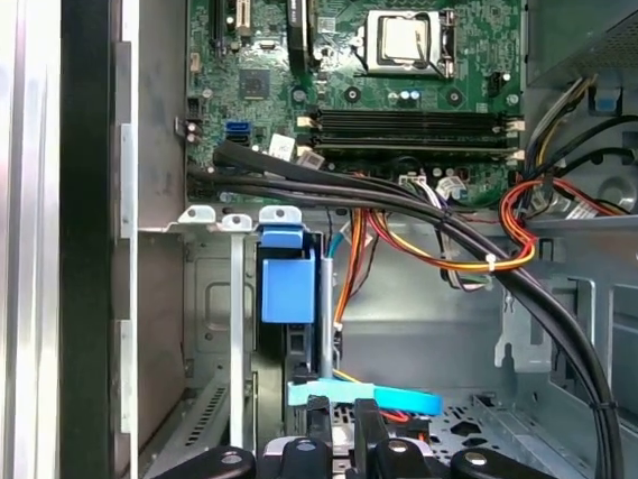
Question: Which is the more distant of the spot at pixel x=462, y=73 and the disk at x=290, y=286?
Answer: the spot at pixel x=462, y=73

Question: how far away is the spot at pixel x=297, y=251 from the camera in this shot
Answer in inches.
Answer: roughly 7 inches

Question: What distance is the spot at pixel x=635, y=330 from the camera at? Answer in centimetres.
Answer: roughly 28 centimetres

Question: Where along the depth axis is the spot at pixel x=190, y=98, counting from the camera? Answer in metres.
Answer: roughly 0.31 metres

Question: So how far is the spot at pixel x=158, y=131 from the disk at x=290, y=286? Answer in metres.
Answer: roughly 0.14 metres

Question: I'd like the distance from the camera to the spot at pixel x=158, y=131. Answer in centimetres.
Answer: roughly 26 centimetres

